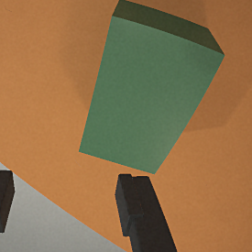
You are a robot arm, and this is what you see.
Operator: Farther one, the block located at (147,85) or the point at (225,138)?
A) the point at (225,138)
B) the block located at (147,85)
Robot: A) the point at (225,138)
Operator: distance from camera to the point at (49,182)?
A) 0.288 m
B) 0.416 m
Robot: A) 0.288 m
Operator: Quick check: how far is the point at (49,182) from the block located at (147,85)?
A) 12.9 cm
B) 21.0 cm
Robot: B) 21.0 cm
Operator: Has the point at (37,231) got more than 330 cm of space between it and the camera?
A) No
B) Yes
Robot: A) No
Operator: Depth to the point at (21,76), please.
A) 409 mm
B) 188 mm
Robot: B) 188 mm
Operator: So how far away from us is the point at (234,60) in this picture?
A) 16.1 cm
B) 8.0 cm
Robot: A) 16.1 cm
